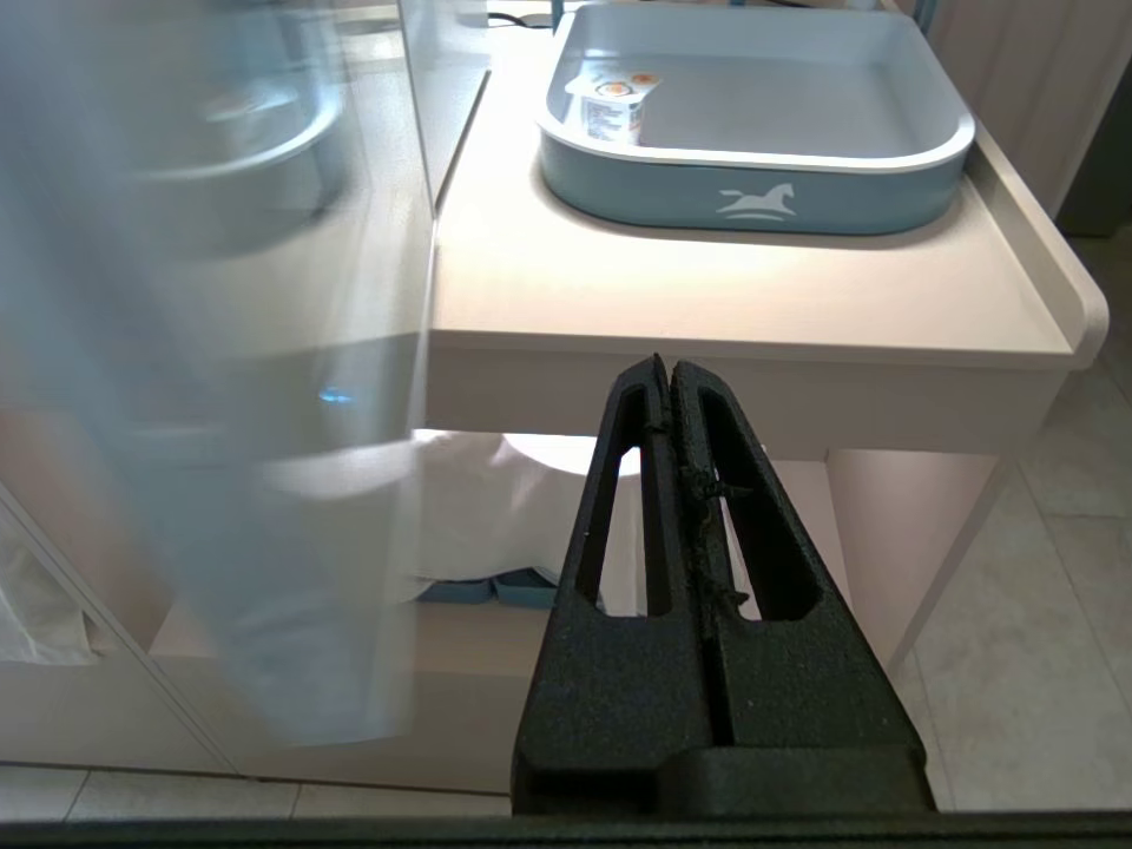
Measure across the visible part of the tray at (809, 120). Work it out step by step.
True span ≈ 33.1 cm
Edges: (542, 110), (974, 127)
Span in the image = sqrt((974 - 542)^2 + (127 - 110)^2) = 432 px
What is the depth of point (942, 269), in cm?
53.8
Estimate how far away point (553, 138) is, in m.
0.575
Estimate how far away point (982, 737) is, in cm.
122.1
